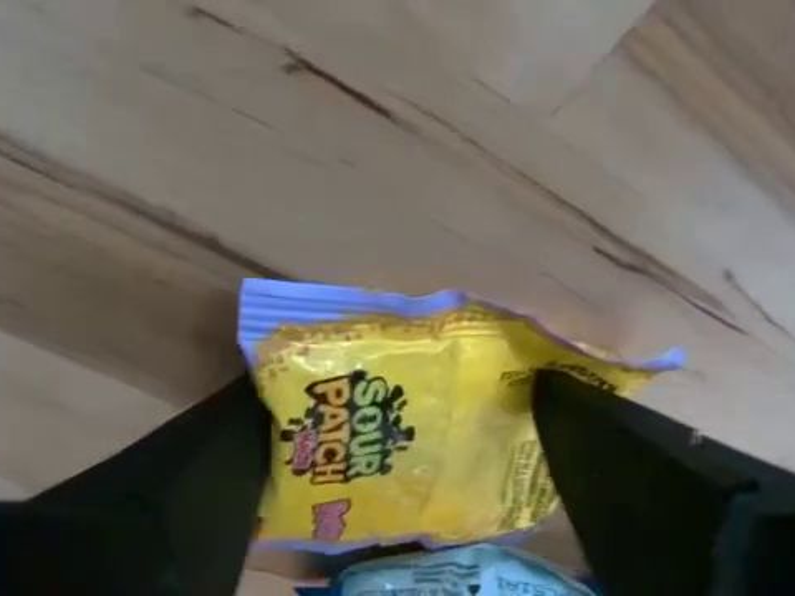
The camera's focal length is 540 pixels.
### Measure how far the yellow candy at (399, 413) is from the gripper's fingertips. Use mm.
14

